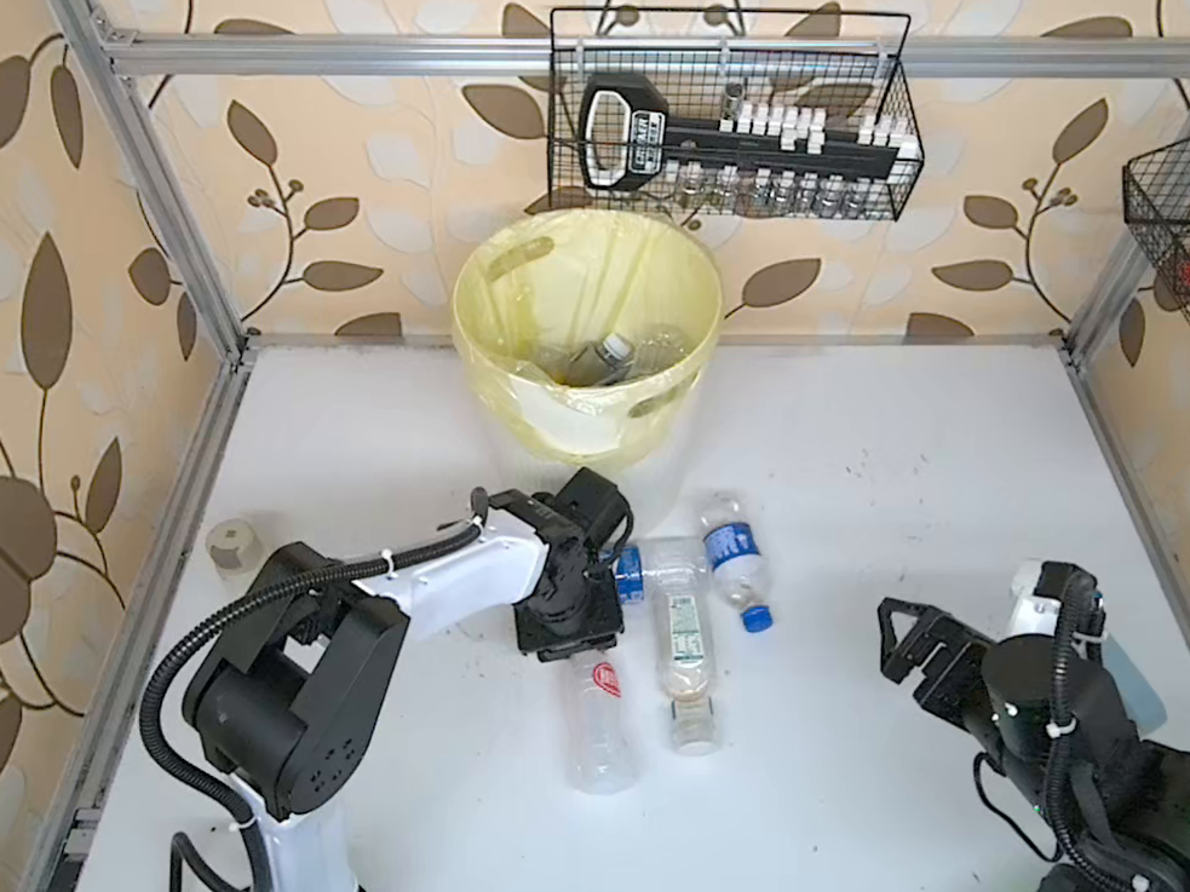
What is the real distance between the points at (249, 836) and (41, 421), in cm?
53.2
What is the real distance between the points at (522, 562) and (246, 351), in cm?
78.6
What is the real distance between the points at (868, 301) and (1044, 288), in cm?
23.1
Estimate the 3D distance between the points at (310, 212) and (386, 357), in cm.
21.5
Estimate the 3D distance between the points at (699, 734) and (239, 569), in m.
0.49
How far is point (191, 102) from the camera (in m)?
1.00
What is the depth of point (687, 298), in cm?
94.2
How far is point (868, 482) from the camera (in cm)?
108.3
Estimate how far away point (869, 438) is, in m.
1.14
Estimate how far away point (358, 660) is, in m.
0.48
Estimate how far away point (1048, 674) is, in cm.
53.9
